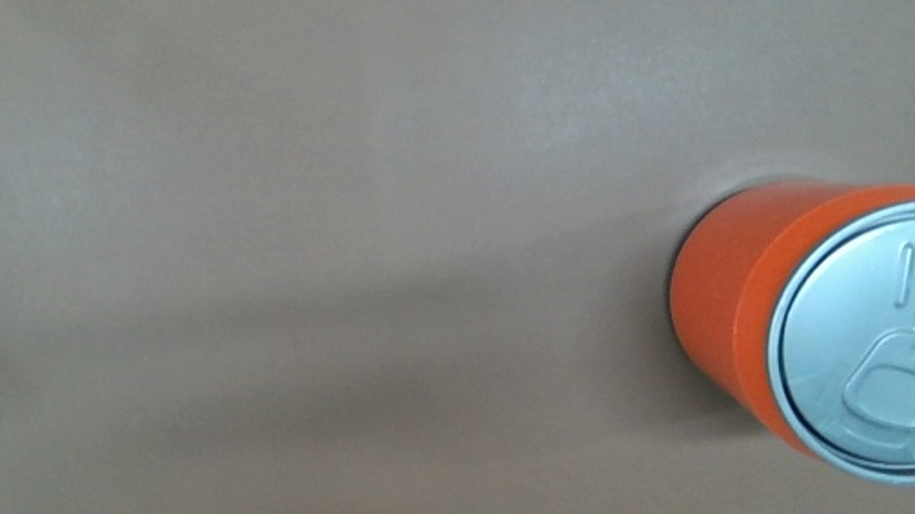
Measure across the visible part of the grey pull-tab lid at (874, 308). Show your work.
Actual size ≈ 15.3 cm
Endpoints: (874, 213), (874, 478)
Apparent size = 478 − 213 = 265 px
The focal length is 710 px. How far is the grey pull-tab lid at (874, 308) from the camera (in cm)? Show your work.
Distance = focal length × actual size / apparent size = 710 × 15.3 / 265 = 41.0 cm
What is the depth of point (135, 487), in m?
0.70
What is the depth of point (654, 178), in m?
0.58
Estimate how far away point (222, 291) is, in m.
0.65
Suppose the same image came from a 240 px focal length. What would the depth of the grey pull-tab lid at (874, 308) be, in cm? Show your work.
Distance = focal length × actual size / apparent size = 240 × 15.3 / 265 = 13.9 cm
